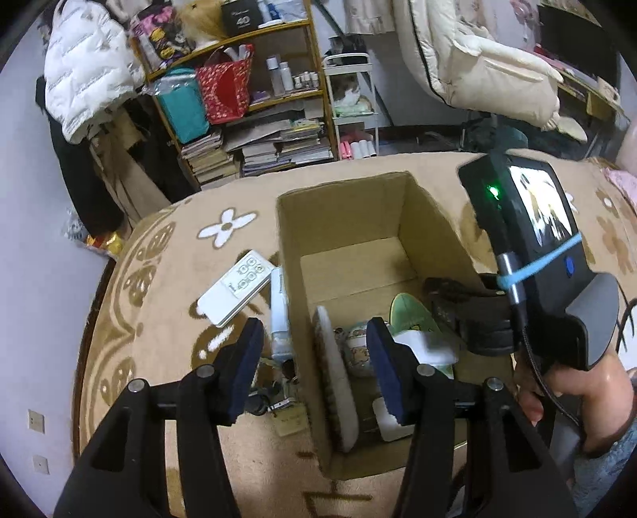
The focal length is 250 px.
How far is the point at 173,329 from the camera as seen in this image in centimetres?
29.2

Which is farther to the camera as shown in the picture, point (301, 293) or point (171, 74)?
point (171, 74)

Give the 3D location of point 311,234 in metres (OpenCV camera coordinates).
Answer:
(-0.004, -0.031, 0.291)

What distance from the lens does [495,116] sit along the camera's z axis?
3.192ft

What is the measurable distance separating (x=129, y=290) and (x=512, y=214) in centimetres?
53.2

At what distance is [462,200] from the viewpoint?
350 millimetres

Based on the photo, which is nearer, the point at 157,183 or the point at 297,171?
the point at 297,171

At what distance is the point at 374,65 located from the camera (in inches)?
36.70

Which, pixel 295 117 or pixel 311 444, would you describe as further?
pixel 295 117

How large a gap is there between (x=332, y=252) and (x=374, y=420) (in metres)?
0.21

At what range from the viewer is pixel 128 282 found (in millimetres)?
382

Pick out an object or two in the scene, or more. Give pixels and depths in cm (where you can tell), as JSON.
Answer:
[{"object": "open cardboard box", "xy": [350, 215], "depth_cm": 27.5}, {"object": "pale bottle", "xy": [279, 315], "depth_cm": 26.6}, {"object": "round printed tin", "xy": [356, 347], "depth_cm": 22.3}, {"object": "patterned carpet", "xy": [167, 279], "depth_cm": 34.9}, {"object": "white remote", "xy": [237, 291], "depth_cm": 29.6}, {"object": "white charger block", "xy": [428, 348]}]

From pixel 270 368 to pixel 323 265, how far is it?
143mm

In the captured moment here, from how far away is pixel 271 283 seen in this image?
29.1 cm

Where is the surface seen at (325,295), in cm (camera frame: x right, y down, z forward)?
(1.2, 4.1, 29.0)

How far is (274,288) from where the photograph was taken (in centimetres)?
28.5

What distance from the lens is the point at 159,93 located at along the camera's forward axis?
631 millimetres

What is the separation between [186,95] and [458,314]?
1.02m
